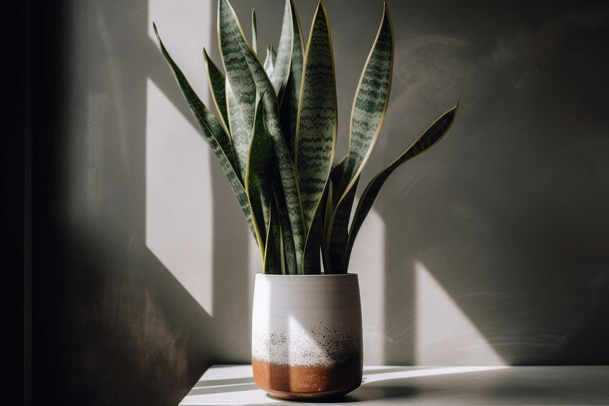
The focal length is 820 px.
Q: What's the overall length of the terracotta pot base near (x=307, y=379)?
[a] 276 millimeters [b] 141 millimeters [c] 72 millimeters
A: b
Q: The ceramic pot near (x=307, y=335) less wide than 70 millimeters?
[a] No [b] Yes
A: a
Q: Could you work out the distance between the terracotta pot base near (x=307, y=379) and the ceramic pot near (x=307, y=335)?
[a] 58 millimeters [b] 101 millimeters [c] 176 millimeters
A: a
